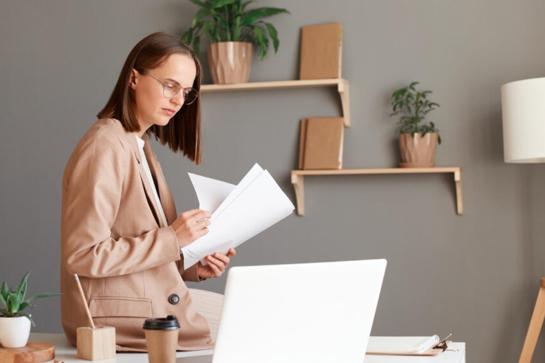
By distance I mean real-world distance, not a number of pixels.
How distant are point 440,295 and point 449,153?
660 millimetres

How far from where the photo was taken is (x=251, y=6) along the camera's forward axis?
3480mm

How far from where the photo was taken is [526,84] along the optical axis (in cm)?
276

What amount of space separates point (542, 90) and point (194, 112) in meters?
1.45

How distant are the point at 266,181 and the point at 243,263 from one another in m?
1.98

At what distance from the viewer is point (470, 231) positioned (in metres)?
3.22

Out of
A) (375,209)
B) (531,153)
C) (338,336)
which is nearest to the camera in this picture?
(338,336)

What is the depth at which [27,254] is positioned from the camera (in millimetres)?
3808

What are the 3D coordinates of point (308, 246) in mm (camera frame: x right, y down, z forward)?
(173, 316, 3422)

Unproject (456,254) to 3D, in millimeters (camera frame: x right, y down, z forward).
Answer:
(847, 337, 3247)

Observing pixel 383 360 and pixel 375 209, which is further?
pixel 375 209

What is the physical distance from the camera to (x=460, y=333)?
3.24 meters

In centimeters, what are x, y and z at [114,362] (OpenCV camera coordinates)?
(-33, 38, 146)

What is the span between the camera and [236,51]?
3.35 meters

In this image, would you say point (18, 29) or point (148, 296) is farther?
point (18, 29)

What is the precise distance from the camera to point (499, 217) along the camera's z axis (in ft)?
10.5

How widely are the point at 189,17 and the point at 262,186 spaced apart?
218 cm

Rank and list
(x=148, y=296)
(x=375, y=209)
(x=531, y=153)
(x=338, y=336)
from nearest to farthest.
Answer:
(x=338, y=336), (x=148, y=296), (x=531, y=153), (x=375, y=209)

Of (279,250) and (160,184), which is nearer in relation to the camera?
(160,184)

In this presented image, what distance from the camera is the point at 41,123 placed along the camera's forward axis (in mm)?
3805

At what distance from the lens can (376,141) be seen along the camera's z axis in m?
3.33

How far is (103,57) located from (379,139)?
153 centimetres

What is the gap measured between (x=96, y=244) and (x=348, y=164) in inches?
78.7
